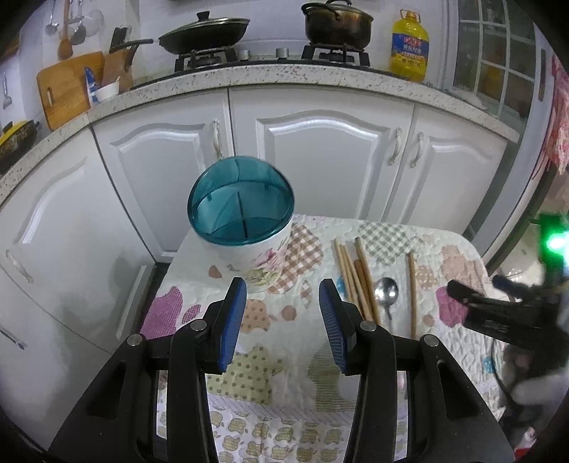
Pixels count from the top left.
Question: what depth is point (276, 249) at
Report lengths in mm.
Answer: approximately 236 millimetres

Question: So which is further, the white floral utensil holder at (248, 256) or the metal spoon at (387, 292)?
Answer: the metal spoon

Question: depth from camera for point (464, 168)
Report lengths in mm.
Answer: approximately 491 millimetres

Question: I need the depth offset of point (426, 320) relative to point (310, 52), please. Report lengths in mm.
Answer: approximately -291 millimetres

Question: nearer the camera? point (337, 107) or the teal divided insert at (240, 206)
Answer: the teal divided insert at (240, 206)

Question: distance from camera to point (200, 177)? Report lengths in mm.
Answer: approximately 247 millimetres

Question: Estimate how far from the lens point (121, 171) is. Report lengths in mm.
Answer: approximately 534 millimetres

